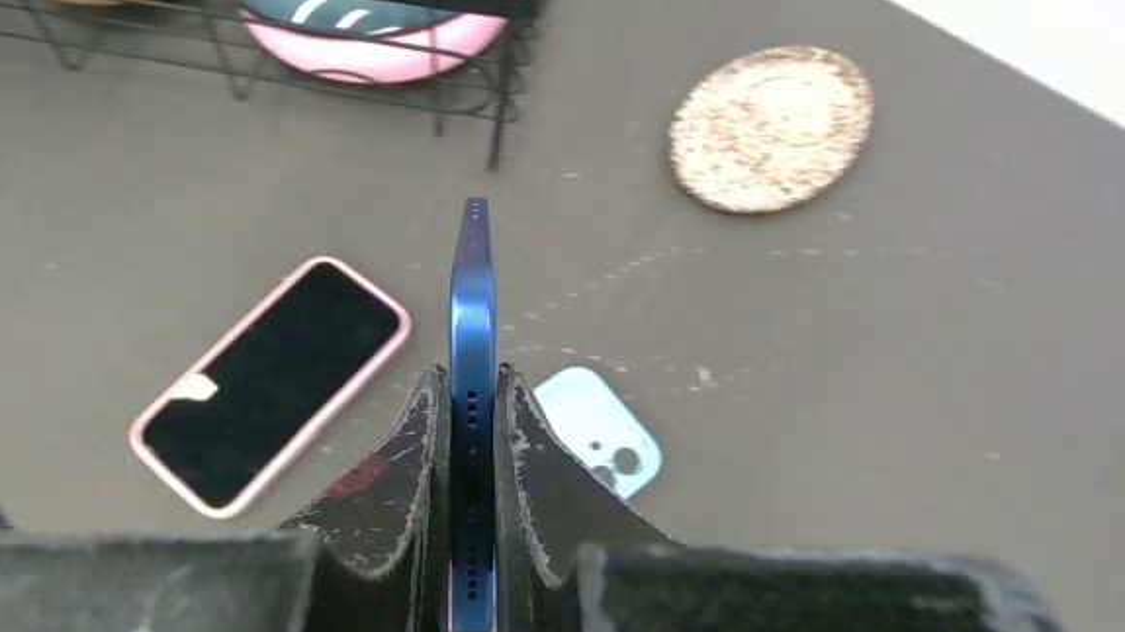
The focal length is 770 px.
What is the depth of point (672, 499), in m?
0.42
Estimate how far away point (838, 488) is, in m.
0.43
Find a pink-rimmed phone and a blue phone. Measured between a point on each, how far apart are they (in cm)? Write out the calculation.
Pink-rimmed phone: pixel (261, 394), depth ≈ 41.8 cm
Blue phone: pixel (474, 302), depth ≈ 12.7 cm
Gap in the image plane ≈ 13.8 cm
Depth gap = 41.8 - 12.7 = 29.1 cm
Straight-line distance = sqrt(gap in the image plane^2 + depth gap^2) = sqrt(13.8^2 + 29.1^2) = 32.2 cm
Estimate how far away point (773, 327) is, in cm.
47.2
